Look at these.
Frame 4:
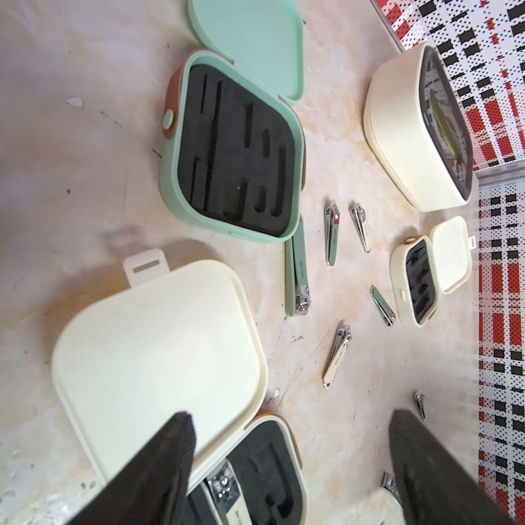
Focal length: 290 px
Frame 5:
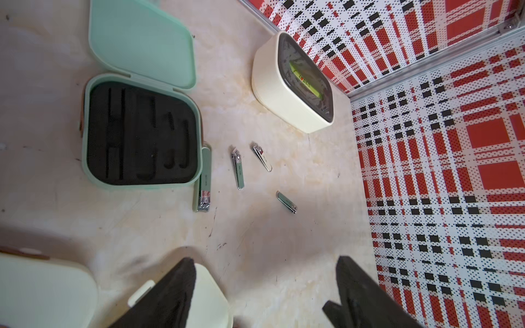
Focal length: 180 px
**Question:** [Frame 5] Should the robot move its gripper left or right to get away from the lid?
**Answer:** Right

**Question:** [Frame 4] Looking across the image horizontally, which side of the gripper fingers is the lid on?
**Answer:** Left

